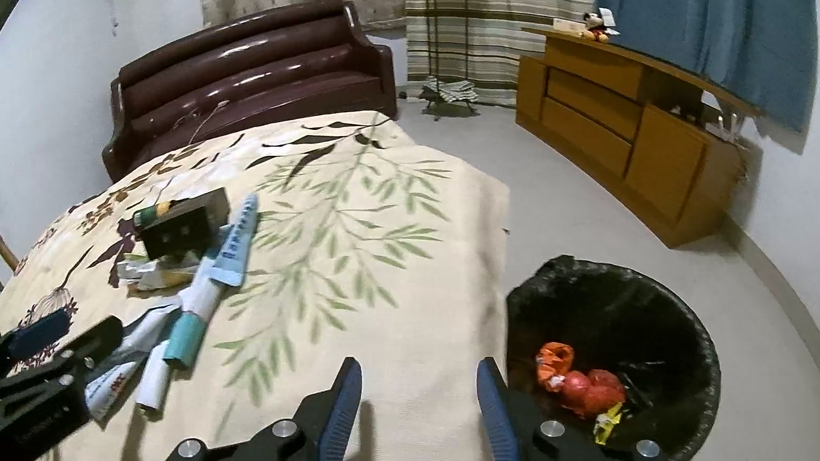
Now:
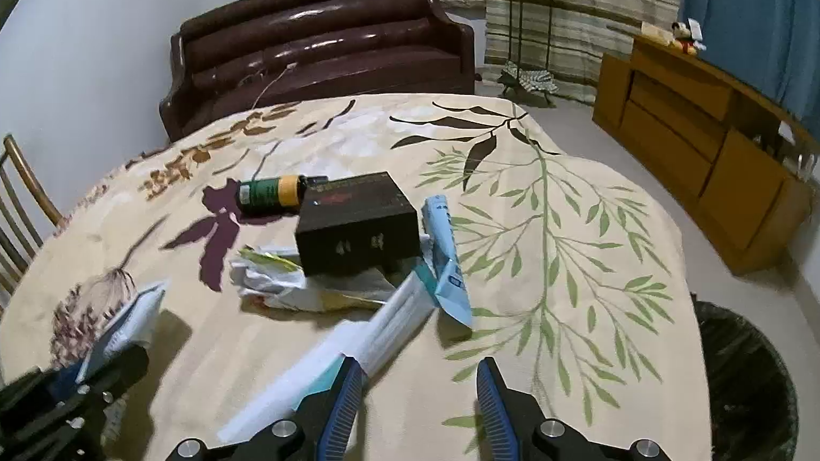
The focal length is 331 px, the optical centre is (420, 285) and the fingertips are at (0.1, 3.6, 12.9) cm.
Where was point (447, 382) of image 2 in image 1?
[225, 321]
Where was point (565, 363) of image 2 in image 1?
[305, 299]
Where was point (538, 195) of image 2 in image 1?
[340, 181]
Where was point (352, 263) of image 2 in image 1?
[174, 248]
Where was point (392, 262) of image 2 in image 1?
[202, 245]
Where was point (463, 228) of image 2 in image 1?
[268, 218]
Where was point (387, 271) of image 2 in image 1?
[201, 252]
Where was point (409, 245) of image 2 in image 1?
[204, 230]
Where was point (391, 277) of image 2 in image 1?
[202, 256]
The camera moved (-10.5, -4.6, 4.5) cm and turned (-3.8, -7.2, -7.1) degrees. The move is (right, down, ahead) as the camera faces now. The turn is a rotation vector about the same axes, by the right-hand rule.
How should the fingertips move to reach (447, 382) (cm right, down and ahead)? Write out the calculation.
In image 1: (225, 321)
Lens distortion: too large to triangulate
Depth by eye ≈ 13.7 cm
Right of the camera ≈ 1.2 cm
Down from the camera ≈ 4.2 cm
Offset = (right, down, depth) - fingertips = (1.2, 4.2, 13.7) - (0.1, 3.6, 12.9) = (1.1, 0.6, 0.8) cm
Would closing now pinch that exact spot? maybe
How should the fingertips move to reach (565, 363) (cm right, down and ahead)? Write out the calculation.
In image 1: (305, 299)
Lens distortion: too large to triangulate
Depth by eye ≈ 13.5 cm
Right of the camera ≈ 6.5 cm
Down from the camera ≈ 3.5 cm
Offset = (right, down, depth) - fingertips = (6.5, 3.5, 13.5) - (0.1, 3.6, 12.9) = (6.4, -0.1, 0.6) cm
Would closing now pinch that exact spot? no
